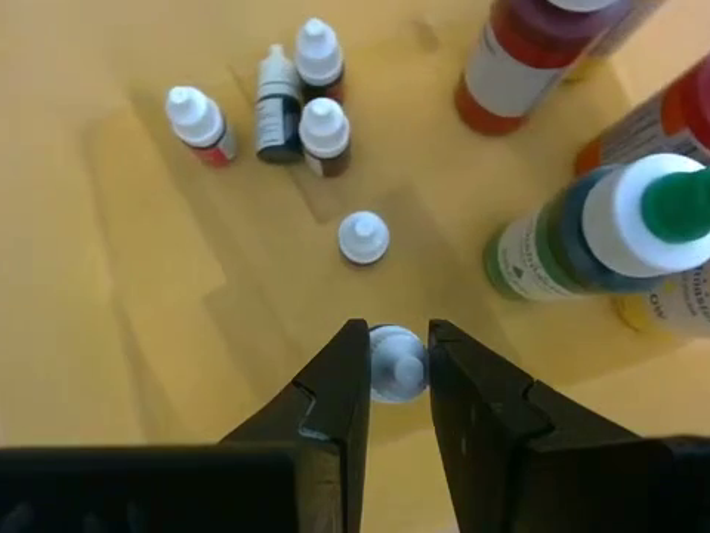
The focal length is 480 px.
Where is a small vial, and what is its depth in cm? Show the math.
Pixel: (326, 126)
Edges: (301, 137), (349, 137)
Apparent span = 349 − 301 = 48 px
Physical span ≈ 1.7 cm
Distance from the camera = focal length × physical span ÷ apparent span = 480 × 1.7 ÷ 48 = 17.0 cm
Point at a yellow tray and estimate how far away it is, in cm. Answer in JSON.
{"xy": [164, 286], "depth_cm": 19.9}
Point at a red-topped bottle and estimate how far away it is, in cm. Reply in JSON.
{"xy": [539, 31], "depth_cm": 13.5}
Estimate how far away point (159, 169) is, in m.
0.205
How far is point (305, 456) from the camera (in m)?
0.035
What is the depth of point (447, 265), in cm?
20.1
